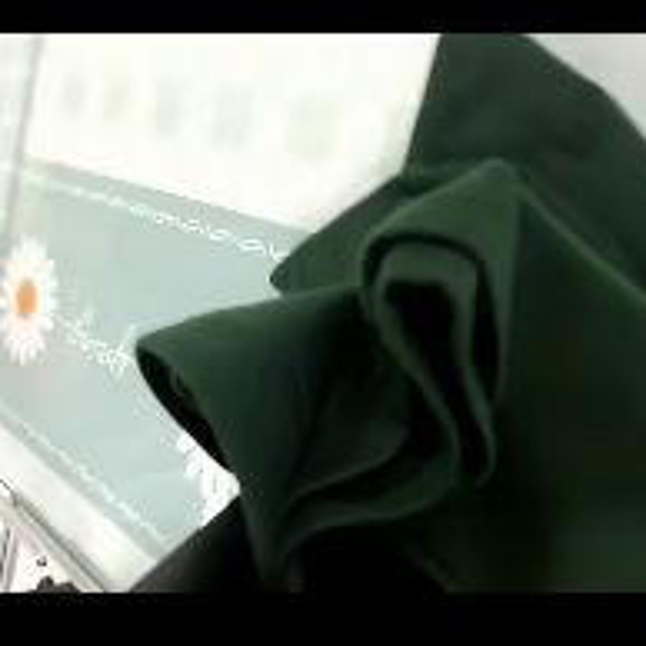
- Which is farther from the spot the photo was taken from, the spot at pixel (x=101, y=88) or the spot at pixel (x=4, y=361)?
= spot at pixel (x=4, y=361)
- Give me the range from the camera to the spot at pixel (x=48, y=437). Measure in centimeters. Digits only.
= 67.2
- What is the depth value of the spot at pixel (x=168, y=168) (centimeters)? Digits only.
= 56.4
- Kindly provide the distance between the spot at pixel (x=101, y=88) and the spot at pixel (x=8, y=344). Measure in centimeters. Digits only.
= 26.8
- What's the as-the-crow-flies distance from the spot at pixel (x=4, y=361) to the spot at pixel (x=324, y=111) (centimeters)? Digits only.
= 44.2
